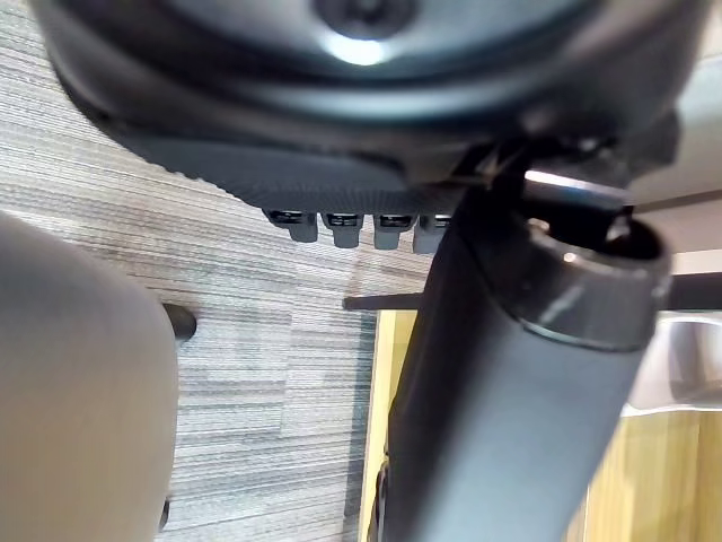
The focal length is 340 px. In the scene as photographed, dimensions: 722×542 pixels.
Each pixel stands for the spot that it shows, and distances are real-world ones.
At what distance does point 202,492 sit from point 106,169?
1.653 feet

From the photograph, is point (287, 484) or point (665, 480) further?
point (287, 484)

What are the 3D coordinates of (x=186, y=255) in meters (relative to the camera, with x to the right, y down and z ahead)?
(-0.293, -0.049, 0.519)

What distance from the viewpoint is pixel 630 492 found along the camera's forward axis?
11.48 inches

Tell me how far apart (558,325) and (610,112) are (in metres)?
0.029

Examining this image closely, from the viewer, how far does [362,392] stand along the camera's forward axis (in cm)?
67.0

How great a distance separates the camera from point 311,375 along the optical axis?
619 millimetres

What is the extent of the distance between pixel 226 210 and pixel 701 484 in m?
0.712

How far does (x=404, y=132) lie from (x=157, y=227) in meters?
0.564

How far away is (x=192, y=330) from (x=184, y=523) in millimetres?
303

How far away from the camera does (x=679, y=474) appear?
0.341 meters

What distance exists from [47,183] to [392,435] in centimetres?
59.7

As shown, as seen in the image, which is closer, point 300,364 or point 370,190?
point 370,190

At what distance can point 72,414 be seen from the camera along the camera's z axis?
0.146m

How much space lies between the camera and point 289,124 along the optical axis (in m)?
0.047

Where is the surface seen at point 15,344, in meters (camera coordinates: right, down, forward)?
(-0.135, 0.021, 0.124)

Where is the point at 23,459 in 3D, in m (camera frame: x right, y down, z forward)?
(-0.129, 0.062, 0.119)

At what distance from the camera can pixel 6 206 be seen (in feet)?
1.366

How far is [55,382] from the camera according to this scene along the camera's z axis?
139 mm

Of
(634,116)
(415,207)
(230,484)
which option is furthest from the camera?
(230,484)

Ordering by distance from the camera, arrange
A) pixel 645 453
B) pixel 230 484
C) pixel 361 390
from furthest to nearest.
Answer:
pixel 361 390, pixel 230 484, pixel 645 453

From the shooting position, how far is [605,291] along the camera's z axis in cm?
4.0
